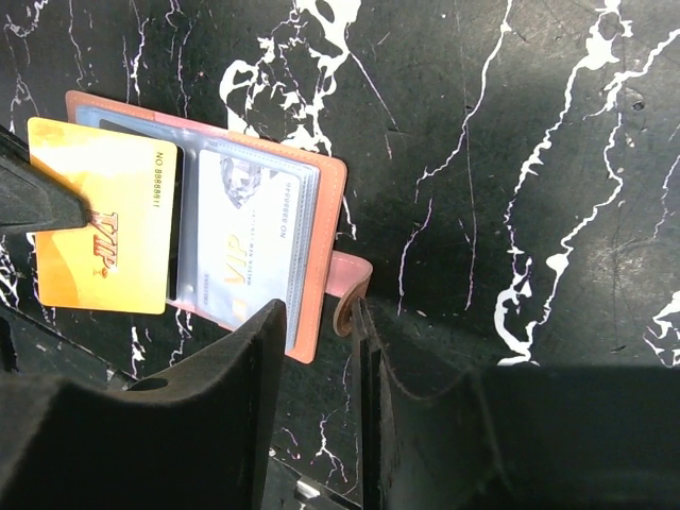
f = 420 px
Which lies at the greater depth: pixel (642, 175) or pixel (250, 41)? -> pixel (250, 41)
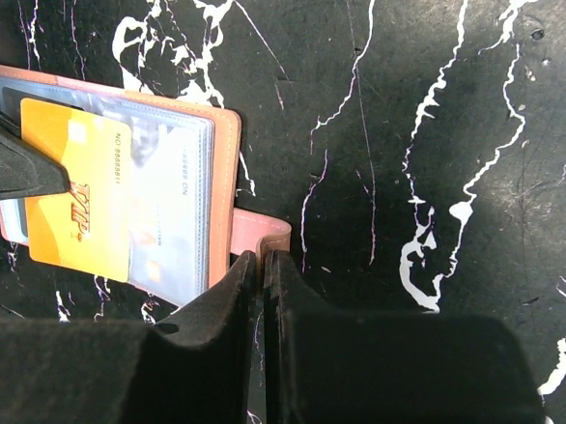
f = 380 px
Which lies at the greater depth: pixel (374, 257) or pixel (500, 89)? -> pixel (374, 257)
